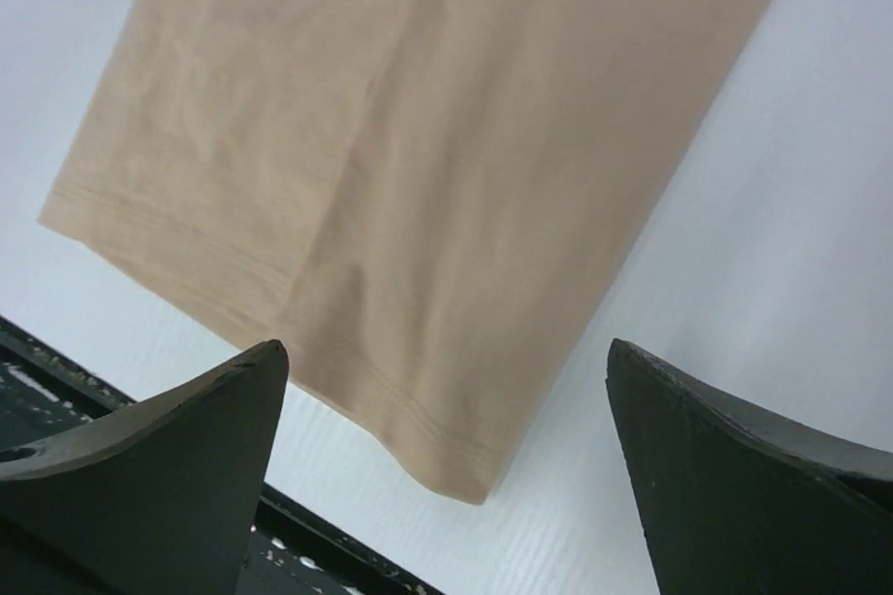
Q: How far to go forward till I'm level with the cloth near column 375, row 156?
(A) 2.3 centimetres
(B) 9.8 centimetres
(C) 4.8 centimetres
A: (B)
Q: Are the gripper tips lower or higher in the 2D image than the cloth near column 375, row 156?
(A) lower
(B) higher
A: (A)
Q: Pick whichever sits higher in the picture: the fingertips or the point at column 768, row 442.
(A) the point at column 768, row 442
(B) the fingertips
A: (B)
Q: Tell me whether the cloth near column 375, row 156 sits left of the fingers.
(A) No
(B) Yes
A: (B)
